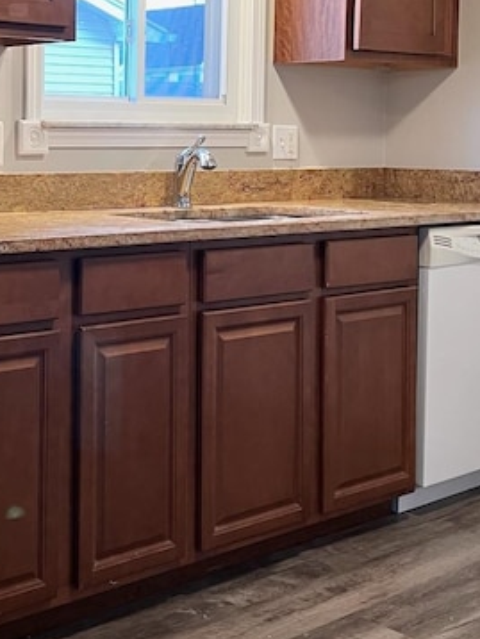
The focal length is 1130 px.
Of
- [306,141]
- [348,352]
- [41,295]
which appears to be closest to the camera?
[41,295]

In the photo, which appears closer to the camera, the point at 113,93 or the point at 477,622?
the point at 477,622

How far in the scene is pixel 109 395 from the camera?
2.53m

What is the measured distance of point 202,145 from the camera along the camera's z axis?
11.0 feet

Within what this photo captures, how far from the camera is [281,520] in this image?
300 centimetres

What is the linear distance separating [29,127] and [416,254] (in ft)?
3.79

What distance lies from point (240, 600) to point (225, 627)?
156 millimetres

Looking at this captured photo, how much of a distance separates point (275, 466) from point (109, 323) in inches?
27.1

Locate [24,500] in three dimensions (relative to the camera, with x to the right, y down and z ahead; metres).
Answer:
(-0.45, 0.37, 2.38)

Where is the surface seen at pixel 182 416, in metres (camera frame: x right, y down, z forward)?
(-0.14, 0.22, 2.70)

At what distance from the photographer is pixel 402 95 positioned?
4037 mm

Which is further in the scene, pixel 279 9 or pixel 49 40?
pixel 279 9

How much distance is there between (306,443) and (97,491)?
2.30 ft

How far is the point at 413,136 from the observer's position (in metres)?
4.03

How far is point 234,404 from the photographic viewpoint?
2.83 metres

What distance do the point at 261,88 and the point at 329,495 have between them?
4.28 feet

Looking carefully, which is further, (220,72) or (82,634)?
(220,72)

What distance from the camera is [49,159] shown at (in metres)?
3.02

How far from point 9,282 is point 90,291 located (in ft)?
0.73

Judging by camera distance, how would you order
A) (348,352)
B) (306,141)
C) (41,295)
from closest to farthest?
(41,295) < (348,352) < (306,141)

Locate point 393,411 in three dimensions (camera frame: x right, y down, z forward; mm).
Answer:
(422, 247, 3290)

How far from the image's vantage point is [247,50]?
11.7ft

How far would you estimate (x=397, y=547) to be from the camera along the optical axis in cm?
320
